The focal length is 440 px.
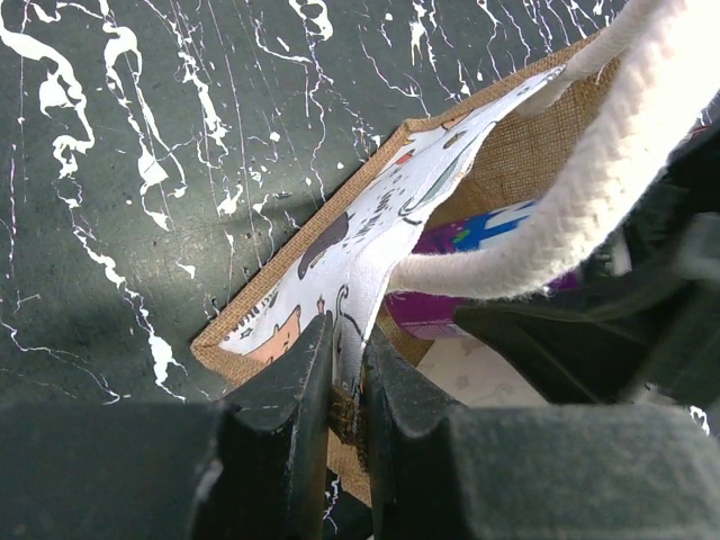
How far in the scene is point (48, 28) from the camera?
239 mm

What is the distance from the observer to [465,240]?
230 mm

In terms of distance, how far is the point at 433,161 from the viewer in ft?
0.548

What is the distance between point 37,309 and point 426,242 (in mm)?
216

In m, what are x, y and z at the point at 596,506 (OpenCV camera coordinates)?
(0.016, 0.015, 0.029)

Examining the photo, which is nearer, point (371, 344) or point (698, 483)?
point (698, 483)

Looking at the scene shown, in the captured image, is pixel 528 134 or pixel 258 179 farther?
pixel 258 179

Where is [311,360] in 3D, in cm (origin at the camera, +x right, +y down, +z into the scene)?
(-1.0, 2.0, 10.3)

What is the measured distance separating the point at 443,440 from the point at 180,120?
27.4 cm

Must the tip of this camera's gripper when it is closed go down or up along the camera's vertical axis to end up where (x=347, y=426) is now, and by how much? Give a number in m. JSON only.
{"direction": "down", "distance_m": 0.024}

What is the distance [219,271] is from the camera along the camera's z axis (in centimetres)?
27.0

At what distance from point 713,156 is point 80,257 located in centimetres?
30.0

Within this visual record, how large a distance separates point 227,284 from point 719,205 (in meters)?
0.248

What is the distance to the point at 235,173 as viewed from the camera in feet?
0.910

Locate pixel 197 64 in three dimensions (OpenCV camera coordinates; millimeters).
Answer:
(-96, -129, 271)

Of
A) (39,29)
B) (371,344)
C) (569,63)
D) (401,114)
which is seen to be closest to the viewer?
(371,344)

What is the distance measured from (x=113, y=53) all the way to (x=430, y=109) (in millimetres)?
218

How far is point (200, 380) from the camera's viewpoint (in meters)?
0.263

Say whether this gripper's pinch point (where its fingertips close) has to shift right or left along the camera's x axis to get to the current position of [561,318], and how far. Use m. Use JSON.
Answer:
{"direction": "right", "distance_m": 0.075}

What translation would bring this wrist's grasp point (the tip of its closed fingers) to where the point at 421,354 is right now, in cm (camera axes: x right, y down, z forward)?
(4.9, 3.7, 15.1)

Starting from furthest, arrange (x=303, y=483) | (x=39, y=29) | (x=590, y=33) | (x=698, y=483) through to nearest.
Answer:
(x=590, y=33) → (x=39, y=29) → (x=303, y=483) → (x=698, y=483)

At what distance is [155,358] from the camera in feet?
0.831

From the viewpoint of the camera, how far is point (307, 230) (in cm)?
28.5

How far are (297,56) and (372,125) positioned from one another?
6.9 cm

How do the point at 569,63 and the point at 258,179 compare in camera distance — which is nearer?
the point at 569,63

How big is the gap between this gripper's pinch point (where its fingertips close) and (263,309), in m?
0.116

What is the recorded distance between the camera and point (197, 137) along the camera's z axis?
269mm
